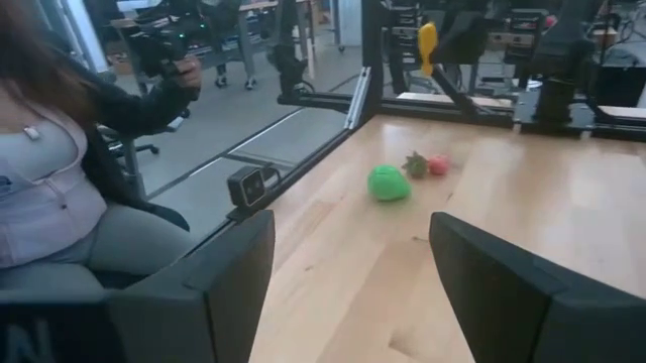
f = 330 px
Prompt: Assuming identical actual sizes, which would cover more pixels: the pink ball at (438, 161) or the yellow toy banana at (427, 34)?
Response: the yellow toy banana

Prompt: Which would a lidar pulse from the camera bounce back from later: the yellow toy banana at (427, 34) or the pink ball at (438, 161)?
Response: the pink ball

Prompt: Reading the image line by line, starting at the top like a page of text, which of the pink ball at (438, 161) or the yellow toy banana at (427, 34) comes earlier?
Response: the yellow toy banana

Prompt: If a waterline drawn on the image rose steadily from its bottom edge, which of the yellow toy banana at (427, 34) or the pink ball at (438, 161) would it reach first?
Response: the pink ball

